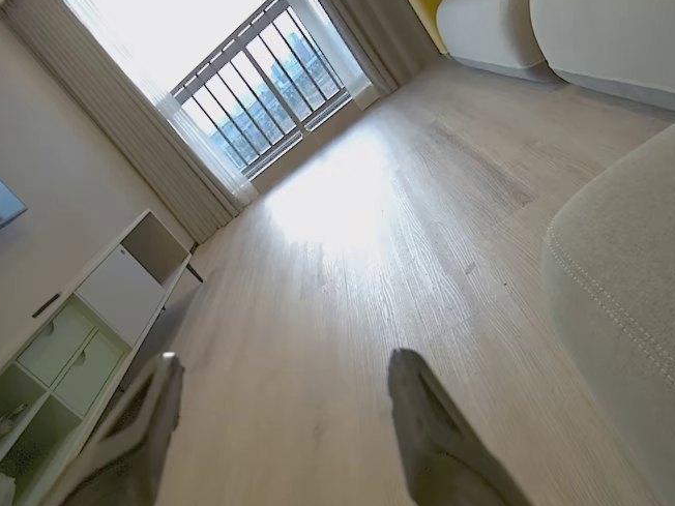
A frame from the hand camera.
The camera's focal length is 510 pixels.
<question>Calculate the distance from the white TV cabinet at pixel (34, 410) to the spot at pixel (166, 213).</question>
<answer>~224.9cm</answer>
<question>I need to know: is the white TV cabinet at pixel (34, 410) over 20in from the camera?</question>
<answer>yes</answer>
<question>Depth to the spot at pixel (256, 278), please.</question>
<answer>~218.9cm</answer>
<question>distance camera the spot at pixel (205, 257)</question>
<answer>~328.8cm</answer>
